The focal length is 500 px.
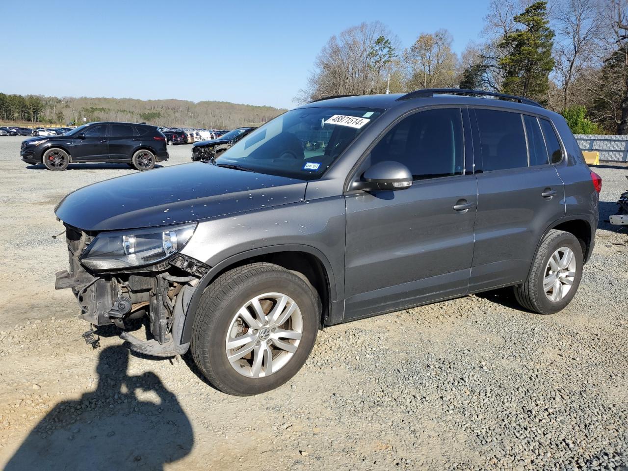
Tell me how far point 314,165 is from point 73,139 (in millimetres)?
15768

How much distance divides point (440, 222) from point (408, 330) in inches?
41.8

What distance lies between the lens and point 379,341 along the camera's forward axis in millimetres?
4016

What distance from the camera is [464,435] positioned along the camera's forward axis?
285 cm

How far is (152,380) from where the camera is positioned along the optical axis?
3305 mm

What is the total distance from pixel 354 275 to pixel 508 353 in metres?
1.50

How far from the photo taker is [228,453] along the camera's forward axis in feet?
8.67

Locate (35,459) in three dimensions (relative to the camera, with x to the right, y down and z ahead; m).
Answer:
(-1.41, 1.14, 2.51)

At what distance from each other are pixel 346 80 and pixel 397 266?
150 feet

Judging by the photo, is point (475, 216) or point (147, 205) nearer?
point (147, 205)

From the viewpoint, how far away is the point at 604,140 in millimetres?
26469

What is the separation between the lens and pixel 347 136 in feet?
11.7

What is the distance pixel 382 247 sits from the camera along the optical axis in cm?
346

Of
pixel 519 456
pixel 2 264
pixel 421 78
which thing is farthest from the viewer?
pixel 421 78

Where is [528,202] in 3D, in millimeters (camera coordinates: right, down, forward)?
(1817, -280, 4199)

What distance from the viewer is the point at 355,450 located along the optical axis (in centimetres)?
270

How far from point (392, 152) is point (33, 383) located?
2856 millimetres

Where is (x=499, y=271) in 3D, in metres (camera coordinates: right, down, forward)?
(1.57, 0.30, 4.21)

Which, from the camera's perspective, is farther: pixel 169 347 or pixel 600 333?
pixel 600 333

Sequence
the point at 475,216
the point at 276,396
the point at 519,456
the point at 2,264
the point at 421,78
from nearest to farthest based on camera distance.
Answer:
the point at 519,456
the point at 276,396
the point at 475,216
the point at 2,264
the point at 421,78

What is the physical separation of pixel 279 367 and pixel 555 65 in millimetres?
53490

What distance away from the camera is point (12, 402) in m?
2.97

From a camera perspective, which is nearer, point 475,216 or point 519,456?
point 519,456
